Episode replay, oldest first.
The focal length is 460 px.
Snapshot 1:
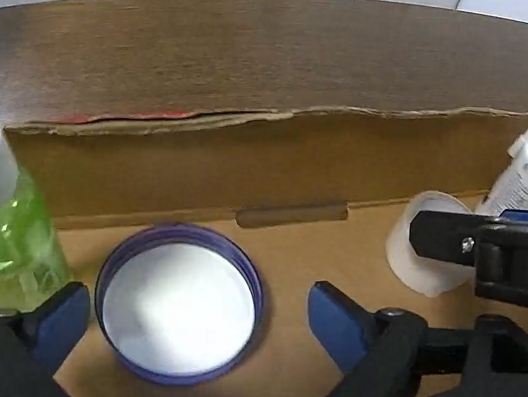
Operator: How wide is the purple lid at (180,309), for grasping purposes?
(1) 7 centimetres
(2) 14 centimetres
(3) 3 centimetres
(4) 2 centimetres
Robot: (1) 7 centimetres
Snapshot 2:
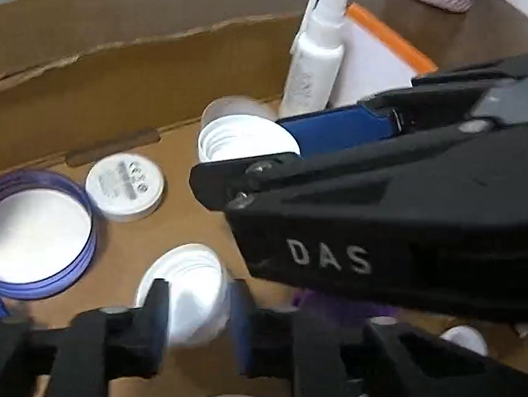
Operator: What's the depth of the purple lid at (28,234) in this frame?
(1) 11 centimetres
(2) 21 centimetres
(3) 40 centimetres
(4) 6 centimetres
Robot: (2) 21 centimetres
